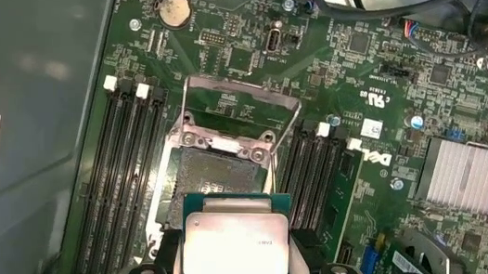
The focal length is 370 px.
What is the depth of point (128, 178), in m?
0.247
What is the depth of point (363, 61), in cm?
24.6
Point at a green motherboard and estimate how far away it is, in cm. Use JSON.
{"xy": [357, 78], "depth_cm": 24.7}
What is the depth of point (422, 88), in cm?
24.7
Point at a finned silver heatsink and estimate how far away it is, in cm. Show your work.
Position in the image: (460, 172)
Opposite edges: (452, 207), (469, 144)
Size in pixels = √((469 - 452)² + (207 - 144)²) = 65 px
True size ≈ 4.3 cm
Distance from the camera = focal length · true size / size in pixels = 370 · 4.3 / 65 = 24.5 cm
